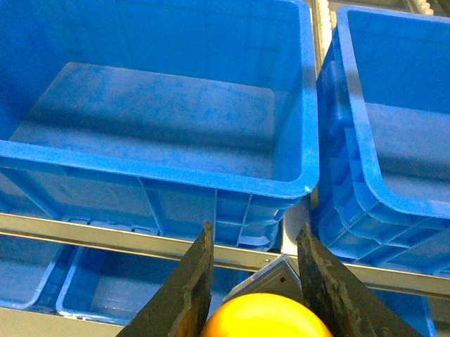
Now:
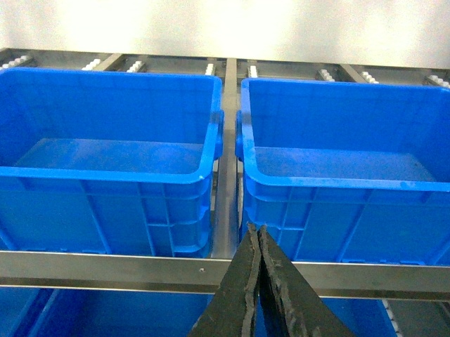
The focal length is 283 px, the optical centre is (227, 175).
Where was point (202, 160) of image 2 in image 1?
[306, 158]
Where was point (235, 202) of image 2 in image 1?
hidden
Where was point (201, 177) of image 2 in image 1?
[307, 189]
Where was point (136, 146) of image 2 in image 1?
[182, 83]
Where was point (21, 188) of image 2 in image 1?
[63, 173]
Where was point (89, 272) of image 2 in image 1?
[139, 245]
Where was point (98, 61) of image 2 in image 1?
out of view
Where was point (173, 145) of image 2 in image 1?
[226, 86]
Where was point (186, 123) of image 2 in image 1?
[247, 60]
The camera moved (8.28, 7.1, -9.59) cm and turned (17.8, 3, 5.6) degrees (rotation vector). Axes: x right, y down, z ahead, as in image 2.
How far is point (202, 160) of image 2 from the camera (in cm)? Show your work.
In image 1: (306, 158)
Lens distortion: small
Without the rotation = (306, 158) rotated by (-17.8, -3, -5.6) degrees = (294, 240)
Parallax in x = 294 − 202 = 92 px
Pixels from centre = 294 − 227 = 67 px
Depth = (focal length × move right − pixels from centre × move ahead) / parallax = (283 × 8.28 − 67 × (-9.59)) / 92 = (2343.24 − (-642.53)) / 92 = 2985.77 / 92 = 32.5 cm
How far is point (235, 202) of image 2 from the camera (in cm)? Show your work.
In image 1: hidden, so can't triangulate
Estimated depth ≈ 48.5 cm
